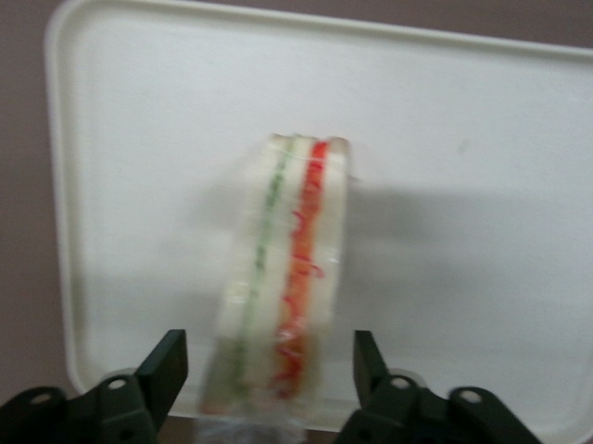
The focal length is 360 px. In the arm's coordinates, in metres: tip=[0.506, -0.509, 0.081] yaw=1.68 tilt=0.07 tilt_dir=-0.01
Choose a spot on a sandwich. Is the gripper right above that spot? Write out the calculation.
Sandwich: pixel (283, 296)
Spot straight below the gripper: (272, 341)
Offset right in the image ≈ 0.005 m
Offset up in the image ≈ 0.022 m
Image right, in the arm's axes = (cos(yaw), sin(yaw)) = (cos(1.68), sin(1.68)) = (-0.109, 0.994)
Image up, in the arm's axes = (-sin(yaw), cos(yaw)) = (-0.994, -0.109)
Move = offset right · image right + offset up · image up = 0.005 · (-0.109, 0.994) + 0.022 · (-0.994, -0.109) = (-0.022, 0.003) m
New position = tip + move = (0.506, -0.509) + (-0.022, 0.003) = (0.484, -0.506) m
Distance to move = √((-0.022)² + 0.003²) = 0.022 m
Lined up (within 0.02 m)? 0.022 ≥ 0.02, so no
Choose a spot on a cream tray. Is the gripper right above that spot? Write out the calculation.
Cream tray: pixel (463, 185)
Spot straight below the gripper: (272, 341)
Offset right in the image ≈ 0.114 m
Offset up in the image ≈ 0.062 m
Image right, in the arm's axes = (cos(yaw), sin(yaw)) = (cos(1.68), sin(1.68)) = (-0.109, 0.994)
Image up, in the arm's axes = (-sin(yaw), cos(yaw)) = (-0.994, -0.109)
Move = offset right · image right + offset up · image up = 0.114 · (-0.109, 0.994) + 0.062 · (-0.994, -0.109) = (-0.074, 0.107) m
New position = tip + move = (0.506, -0.509) + (-0.074, 0.107) = (0.432, -0.402) m
Distance to move = √((-0.074)² + 0.107²) = 0.130 m
Lined up (within 0.02 m)? 0.130 ≥ 0.02, so no
